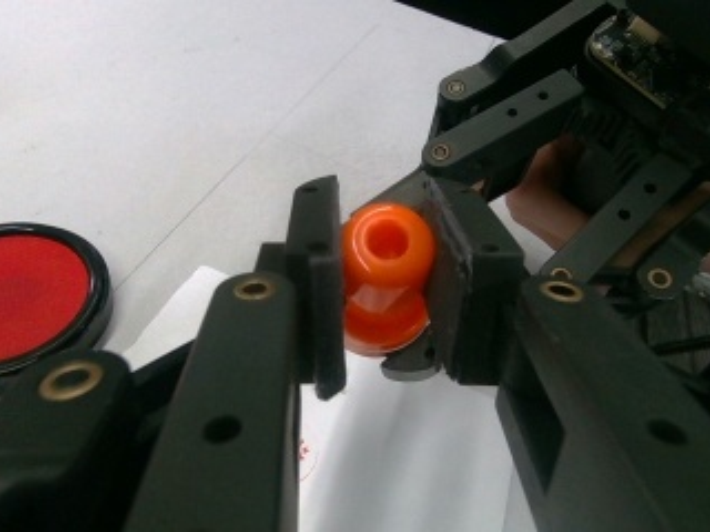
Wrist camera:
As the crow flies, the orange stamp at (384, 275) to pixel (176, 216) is 15.8 cm.
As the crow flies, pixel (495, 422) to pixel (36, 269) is 18.6 cm.
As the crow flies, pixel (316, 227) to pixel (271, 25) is 33.0 cm.
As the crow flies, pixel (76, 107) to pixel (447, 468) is 25.6 cm.
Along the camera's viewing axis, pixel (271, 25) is 36.0 cm out.
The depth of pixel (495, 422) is 19.2 cm.
